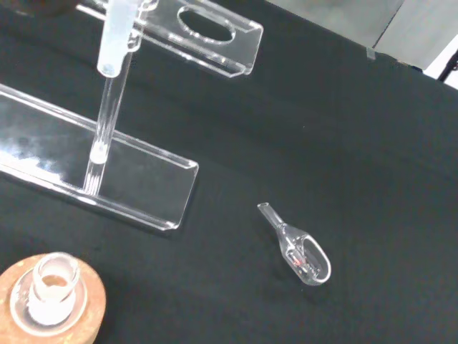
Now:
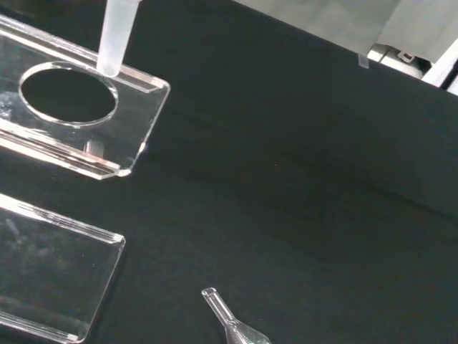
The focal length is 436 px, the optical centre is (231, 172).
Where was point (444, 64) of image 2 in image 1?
[437, 65]
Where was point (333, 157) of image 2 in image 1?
[349, 123]
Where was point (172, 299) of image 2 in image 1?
[236, 208]
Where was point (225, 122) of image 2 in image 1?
[262, 91]
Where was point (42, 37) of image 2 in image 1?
out of view
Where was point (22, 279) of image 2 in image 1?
[129, 184]
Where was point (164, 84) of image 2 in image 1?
[259, 26]
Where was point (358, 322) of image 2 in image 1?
[375, 238]
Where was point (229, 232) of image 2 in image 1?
[272, 169]
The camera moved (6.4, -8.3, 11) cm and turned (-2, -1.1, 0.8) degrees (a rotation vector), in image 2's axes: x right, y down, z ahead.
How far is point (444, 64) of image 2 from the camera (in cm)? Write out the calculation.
Same point in image 1: (437, 65)
Lens distortion: small
With the camera's turn undone = (437, 65) rotated by (2, 1.1, -0.8) degrees = (448, 45)
Shift in y = 45 - 64 = -19 px
Pixels from centre = 45 - 172 = -127 px
Depth = (focal length * move down - pixels from centre * move ahead) / shift = (436 * (-8.3) - (-127) * 11) / (-19) = (-3618.8 - (-1397)) / (-19) = -2221.8 / (-19) = 116.9 cm
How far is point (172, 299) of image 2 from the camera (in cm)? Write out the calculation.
Same point in image 1: (236, 208)
Lens distortion: small
With the camera's turn undone = (236, 208) rotated by (2, 1.1, -0.8) degrees = (245, 193)
Shift in y = 193 - 299 = -106 px
Pixels from centre = 193 - 172 = 21 px
Depth = (focal length * move down - pixels from centre * move ahead) / shift = (436 * (-8.3) - 21 * 11) / (-106) = (-3618.8 - 231) / (-106) = -3849.8 / (-106) = 36.3 cm
